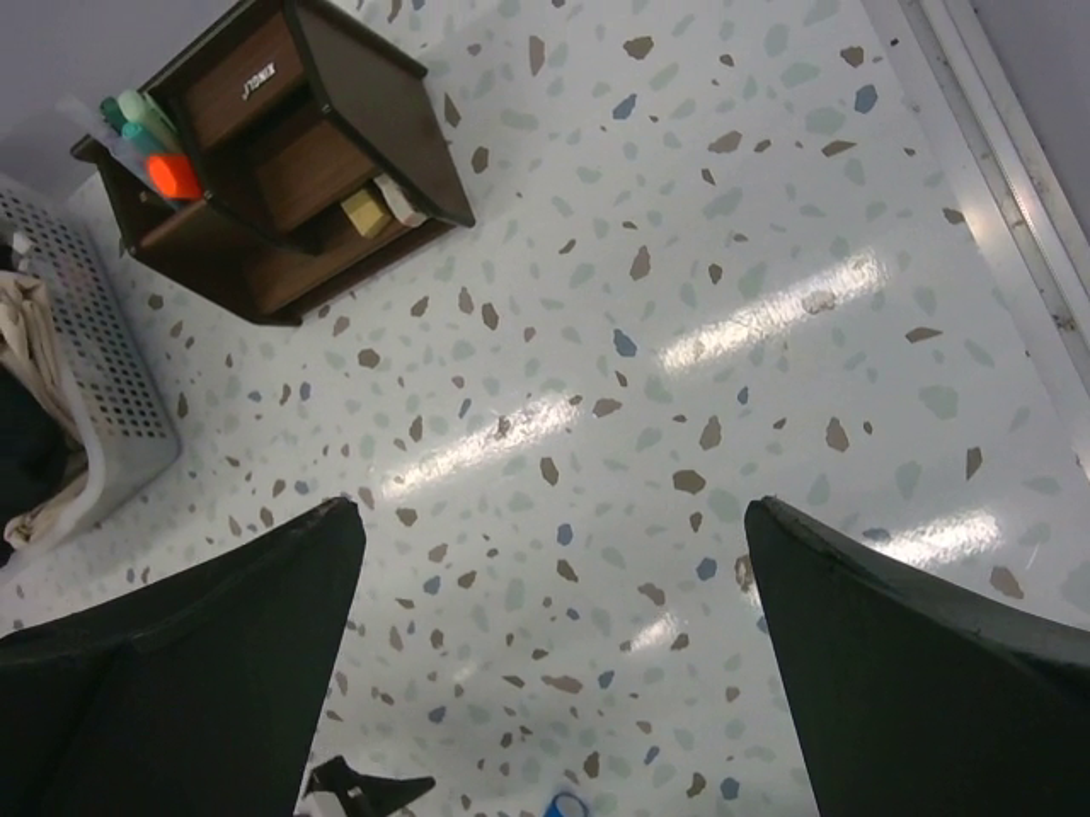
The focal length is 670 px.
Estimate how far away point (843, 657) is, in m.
0.099
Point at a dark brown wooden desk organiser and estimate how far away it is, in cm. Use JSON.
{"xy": [235, 242], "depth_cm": 47.4}
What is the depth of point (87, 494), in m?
0.515
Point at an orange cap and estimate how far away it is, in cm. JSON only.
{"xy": [172, 174], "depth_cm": 39.5}
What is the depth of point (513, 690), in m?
0.496
